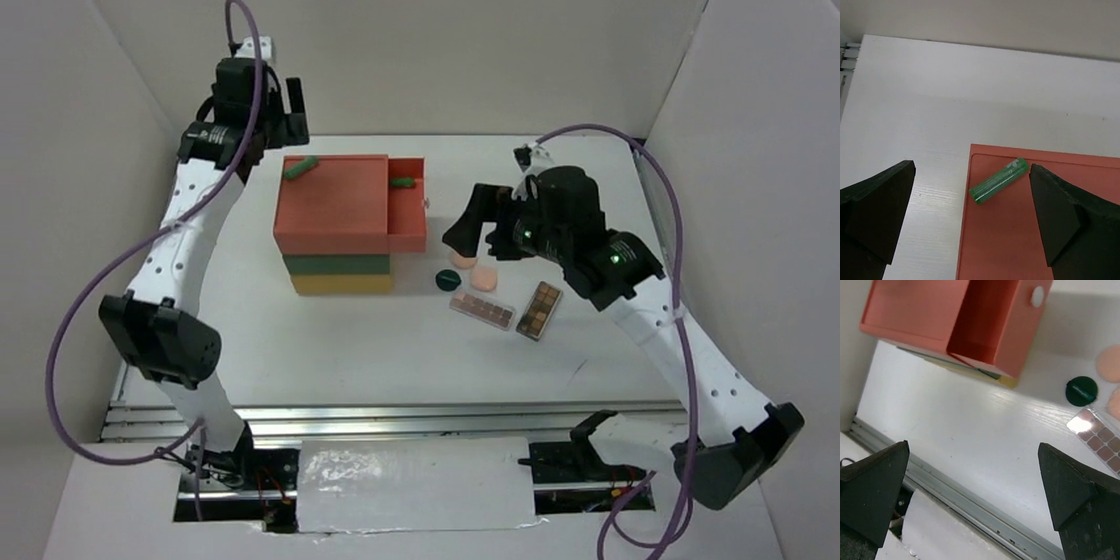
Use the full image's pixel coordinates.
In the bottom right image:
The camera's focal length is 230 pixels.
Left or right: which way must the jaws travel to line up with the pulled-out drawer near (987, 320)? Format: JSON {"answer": "right"}
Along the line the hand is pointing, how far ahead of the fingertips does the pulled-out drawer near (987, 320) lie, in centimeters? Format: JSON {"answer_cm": 24}
